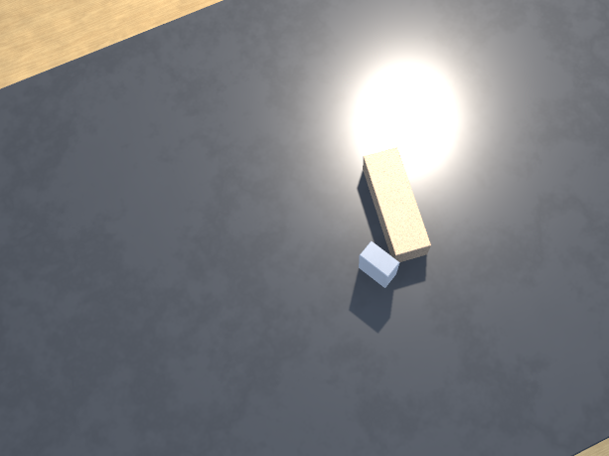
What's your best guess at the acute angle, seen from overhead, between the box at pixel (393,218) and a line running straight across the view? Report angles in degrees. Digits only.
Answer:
75
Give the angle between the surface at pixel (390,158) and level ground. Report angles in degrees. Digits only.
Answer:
0
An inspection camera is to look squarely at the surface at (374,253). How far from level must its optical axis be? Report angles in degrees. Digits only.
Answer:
90
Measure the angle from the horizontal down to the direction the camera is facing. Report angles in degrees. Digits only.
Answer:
72
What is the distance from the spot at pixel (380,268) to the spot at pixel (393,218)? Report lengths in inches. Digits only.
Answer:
2.7
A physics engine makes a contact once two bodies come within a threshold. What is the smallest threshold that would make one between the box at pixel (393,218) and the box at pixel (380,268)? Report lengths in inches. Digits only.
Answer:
0.3
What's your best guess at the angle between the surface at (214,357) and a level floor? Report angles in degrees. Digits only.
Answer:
0
